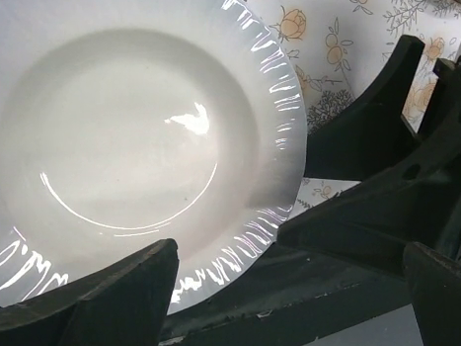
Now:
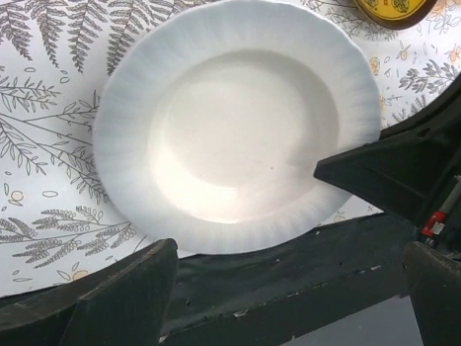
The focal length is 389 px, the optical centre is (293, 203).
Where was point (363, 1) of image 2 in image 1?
out of view
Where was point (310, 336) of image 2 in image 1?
[334, 337]
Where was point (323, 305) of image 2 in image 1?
[351, 307]
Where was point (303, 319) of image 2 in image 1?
[329, 320]
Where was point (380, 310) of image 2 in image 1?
[408, 312]
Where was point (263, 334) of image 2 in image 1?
[285, 335]
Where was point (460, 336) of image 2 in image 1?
on the gripper
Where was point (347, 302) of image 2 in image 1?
[376, 303]
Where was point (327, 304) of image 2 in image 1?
[355, 306]
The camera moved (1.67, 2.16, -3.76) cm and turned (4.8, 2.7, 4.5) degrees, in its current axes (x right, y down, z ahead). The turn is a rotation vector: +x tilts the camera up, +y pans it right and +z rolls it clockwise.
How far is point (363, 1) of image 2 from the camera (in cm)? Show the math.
In image 1: out of view, so can't triangulate
Depth ≈ 32.6 cm
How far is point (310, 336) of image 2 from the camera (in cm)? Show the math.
In image 1: (334, 337)
Lens distortion: small
Without the rotation = (334, 337) rotated by (-4.8, -2.7, -4.5) degrees = (329, 371)
Parallax in y = 371 − 336 = 35 px
Pixels from centre = 371 − 203 = 168 px
Depth = (focal length × move down − pixels from centre × move ahead) ÷ parallax = (389 × 2.16 − 168 × (-3.76)) ÷ 35 = (840.24 − (-631.68)) ÷ 35 = 1471.92 ÷ 35 = 42.1 cm
